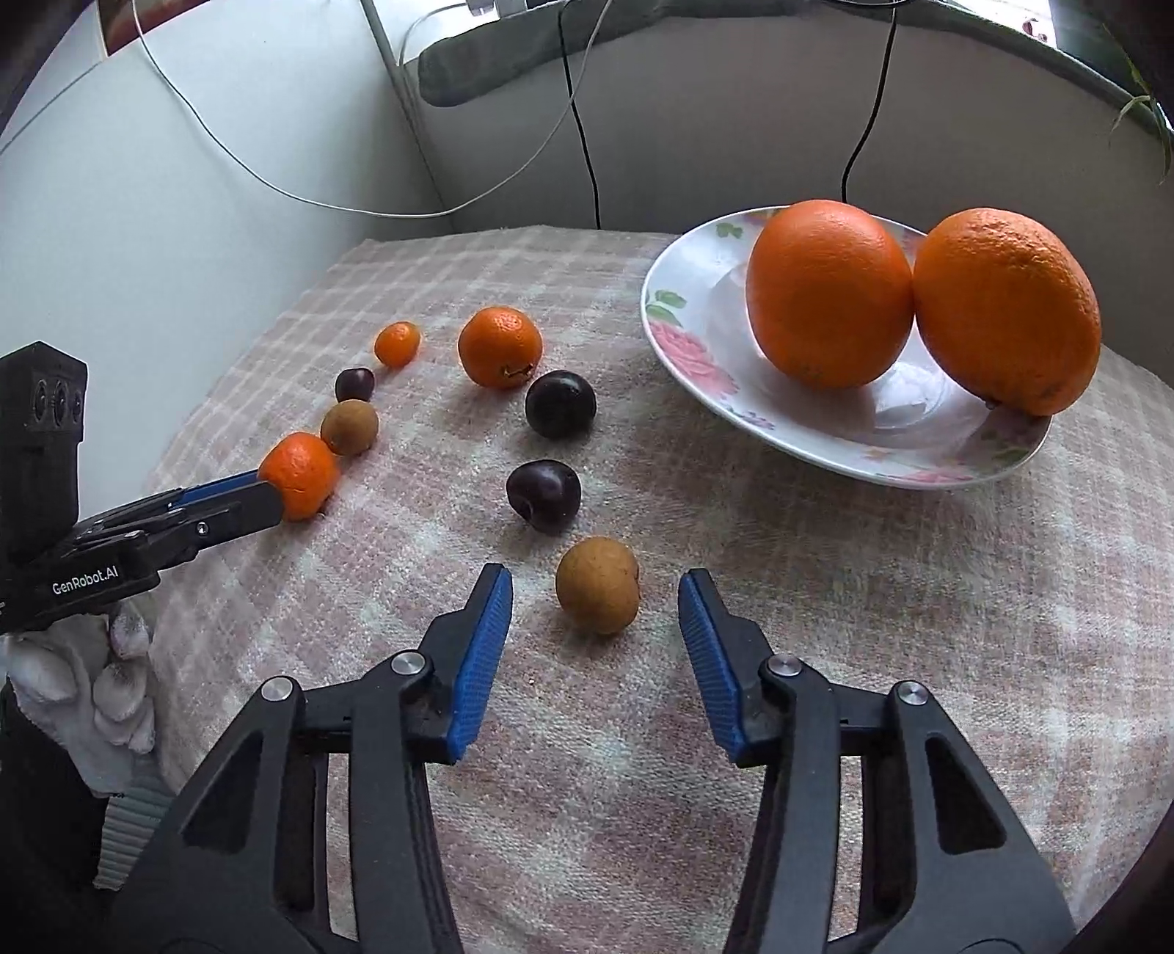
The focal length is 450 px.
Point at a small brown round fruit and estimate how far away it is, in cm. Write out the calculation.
Location: (596, 581)
Endpoints: (598, 537), (598, 633)
Apparent span = 633 − 537 = 96 px
True span ≈ 2.7 cm
Depth = focal length × true span ÷ apparent span = 450 × 2.7 ÷ 96 = 12.7 cm
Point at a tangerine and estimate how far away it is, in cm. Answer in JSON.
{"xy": [303, 468], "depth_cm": 16.6}
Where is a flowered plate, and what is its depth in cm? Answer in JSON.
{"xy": [910, 428], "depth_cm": 13.4}
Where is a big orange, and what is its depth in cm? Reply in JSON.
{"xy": [829, 282], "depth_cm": 11.7}
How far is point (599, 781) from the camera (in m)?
0.098
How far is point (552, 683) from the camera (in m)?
0.119
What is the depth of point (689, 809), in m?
0.089
